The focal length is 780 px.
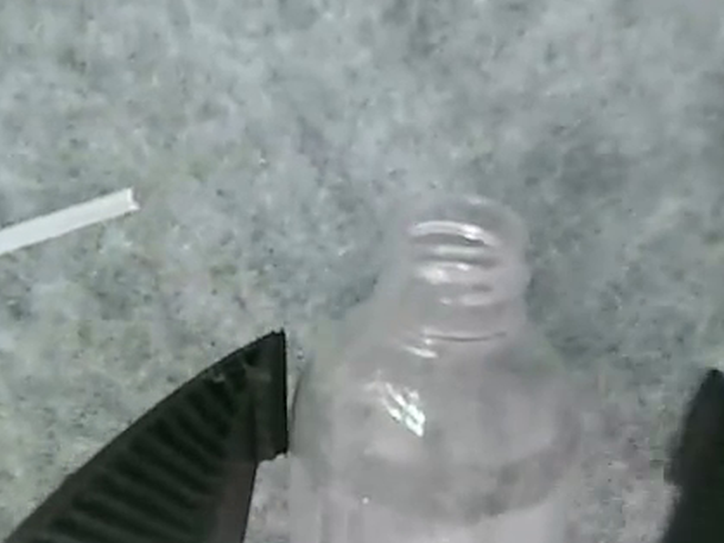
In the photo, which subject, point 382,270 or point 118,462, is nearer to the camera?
point 118,462

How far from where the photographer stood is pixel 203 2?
0.114m

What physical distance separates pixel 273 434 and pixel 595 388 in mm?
59

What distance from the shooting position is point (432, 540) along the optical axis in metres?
0.138

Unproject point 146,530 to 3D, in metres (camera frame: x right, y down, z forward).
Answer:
(-0.025, 0.030, 0.092)

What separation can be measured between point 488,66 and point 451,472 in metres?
0.067

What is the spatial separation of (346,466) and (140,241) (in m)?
0.051

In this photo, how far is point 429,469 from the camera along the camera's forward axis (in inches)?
5.21

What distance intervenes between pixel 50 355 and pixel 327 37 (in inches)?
2.84

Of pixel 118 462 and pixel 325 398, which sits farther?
pixel 325 398

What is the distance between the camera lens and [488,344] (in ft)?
0.442

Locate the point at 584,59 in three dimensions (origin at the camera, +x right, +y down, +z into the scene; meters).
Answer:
(0.034, -0.033, 0.119)

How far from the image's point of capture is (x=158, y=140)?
122 mm

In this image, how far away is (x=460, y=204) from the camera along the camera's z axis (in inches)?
5.01

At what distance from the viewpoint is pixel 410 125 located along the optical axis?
0.401 ft

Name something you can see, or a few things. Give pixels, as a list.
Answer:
- uncapped clear bottle [441,410]

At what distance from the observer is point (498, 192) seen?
0.418ft
